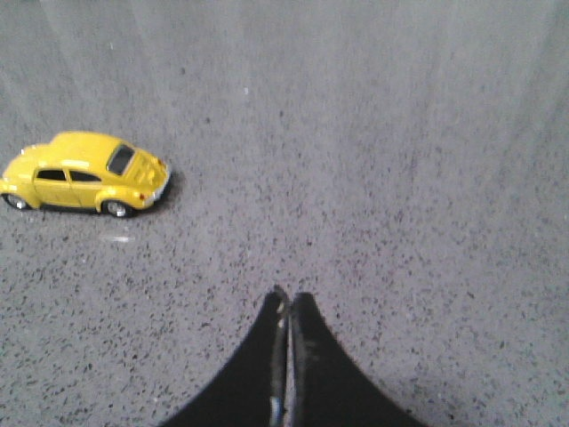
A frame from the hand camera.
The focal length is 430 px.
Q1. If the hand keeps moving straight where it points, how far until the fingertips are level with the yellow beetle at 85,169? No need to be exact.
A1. That'd be 15 centimetres.

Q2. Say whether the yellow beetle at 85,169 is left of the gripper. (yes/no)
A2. Yes

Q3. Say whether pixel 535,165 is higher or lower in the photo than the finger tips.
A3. In the photo, pixel 535,165 appears higher than the finger tips.

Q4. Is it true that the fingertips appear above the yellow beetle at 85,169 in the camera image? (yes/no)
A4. No.

